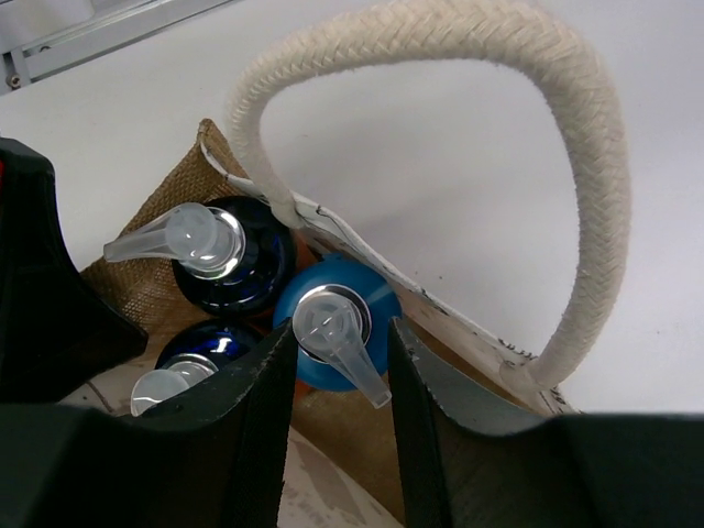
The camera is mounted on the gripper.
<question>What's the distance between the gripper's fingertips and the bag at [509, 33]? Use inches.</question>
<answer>Roughly 4.1in.</answer>
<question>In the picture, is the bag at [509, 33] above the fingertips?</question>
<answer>Yes.</answer>
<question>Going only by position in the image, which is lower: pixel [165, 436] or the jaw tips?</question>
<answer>Pixel [165, 436].</answer>
